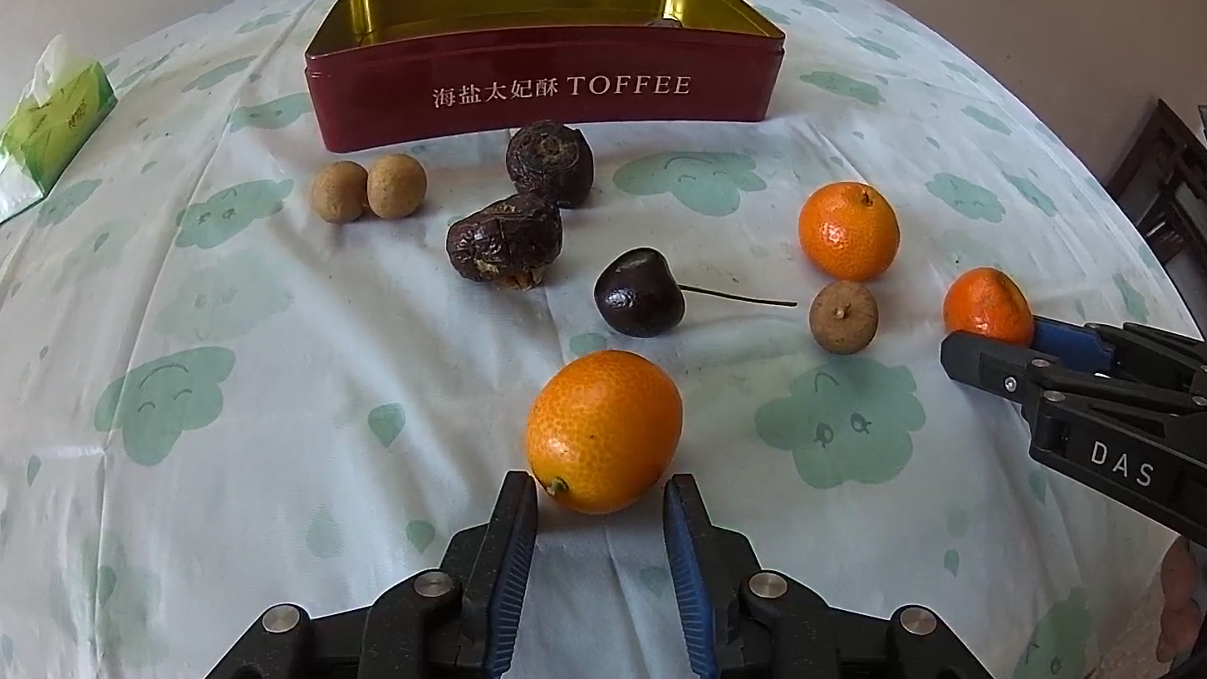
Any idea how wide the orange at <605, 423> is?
Roughly 3.3 centimetres.

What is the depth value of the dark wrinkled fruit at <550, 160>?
I'd say 18.0 centimetres.

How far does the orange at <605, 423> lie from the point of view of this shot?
It's roughly 10.8 centimetres from the lens.

